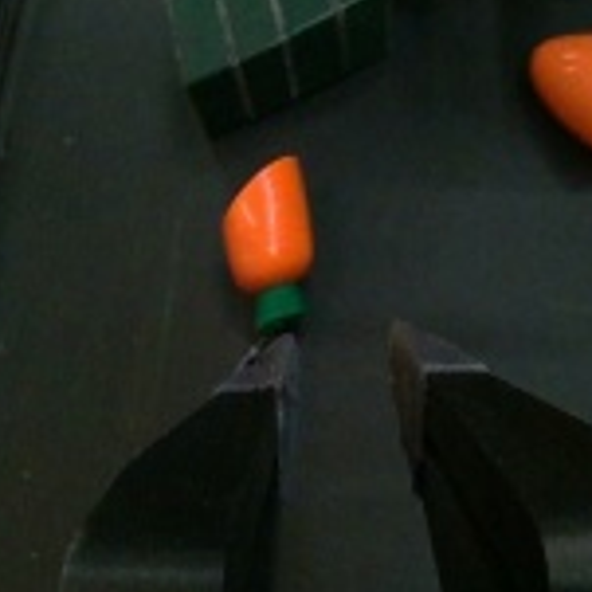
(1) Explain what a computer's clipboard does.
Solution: It temporarily holds copied or cut data so that it can be pasted elsewhere.
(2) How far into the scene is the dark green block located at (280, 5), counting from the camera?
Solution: 26.7 cm
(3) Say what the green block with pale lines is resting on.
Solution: The green block is resting on a dark surface.
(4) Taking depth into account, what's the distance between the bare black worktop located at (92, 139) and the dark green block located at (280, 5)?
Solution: 10.7 cm
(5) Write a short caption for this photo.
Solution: Gripper reaching towards toy-like pieces on a dark surface
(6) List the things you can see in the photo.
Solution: Two orange objects, a green block, gripper fingers, a dark surface
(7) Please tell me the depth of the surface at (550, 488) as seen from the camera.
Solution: 7.9 cm
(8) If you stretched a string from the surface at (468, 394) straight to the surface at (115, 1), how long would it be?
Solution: 28.4 cm
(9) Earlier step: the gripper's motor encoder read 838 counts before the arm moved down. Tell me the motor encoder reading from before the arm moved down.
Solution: The motor encoder read 838 counts.
